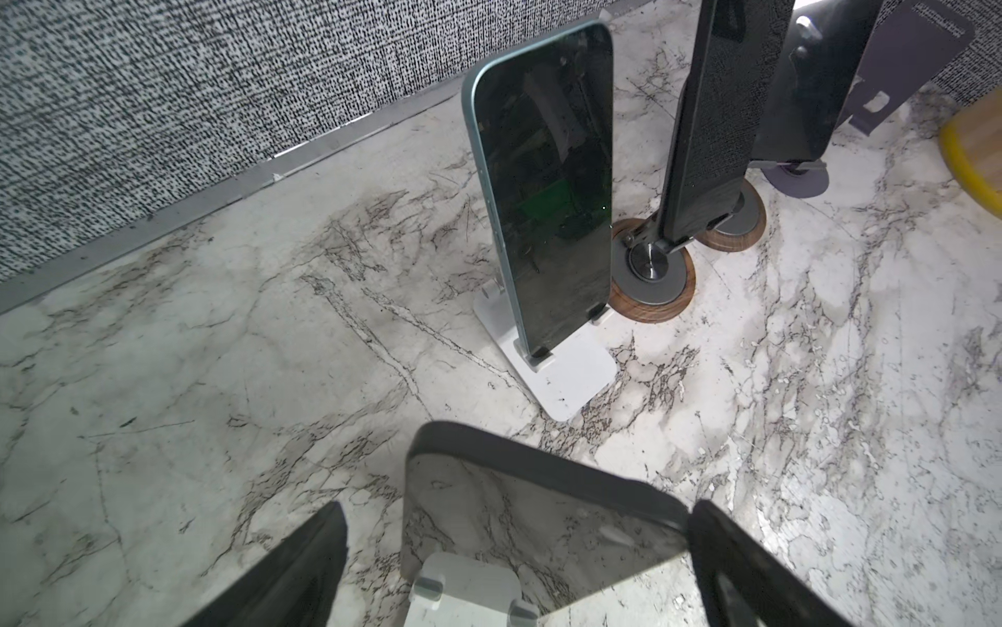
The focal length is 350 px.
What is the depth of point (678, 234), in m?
0.231
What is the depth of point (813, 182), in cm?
37.5
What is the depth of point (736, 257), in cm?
32.9
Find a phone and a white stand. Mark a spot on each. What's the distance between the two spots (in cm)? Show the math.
Phone: at (537, 94), depth ≈ 13.4 cm
White stand: at (572, 375), depth ≈ 26.2 cm
Difference across the image ≈ 12.3 cm
Depth difference = 26.2 - 13.4 = 12.8 cm
Distance = √(difference across the image² + depth difference²) = √(12.3² + 12.8²) = 17.8 cm
